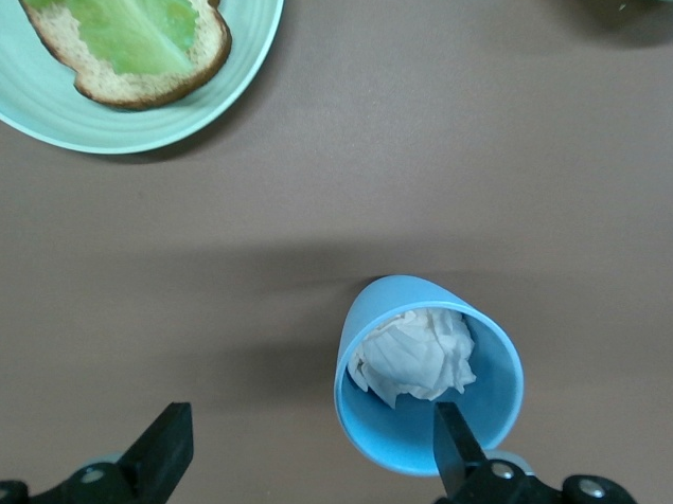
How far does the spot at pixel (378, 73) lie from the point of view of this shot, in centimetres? 24.7 centimetres
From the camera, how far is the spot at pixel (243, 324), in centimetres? 27.1 centimetres
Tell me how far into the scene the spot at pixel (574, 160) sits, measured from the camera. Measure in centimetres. 25.7 centimetres
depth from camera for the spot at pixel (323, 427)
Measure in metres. 0.284 metres
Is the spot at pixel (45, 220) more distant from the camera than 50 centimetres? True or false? False
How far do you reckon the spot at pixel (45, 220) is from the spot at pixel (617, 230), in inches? 14.5 inches
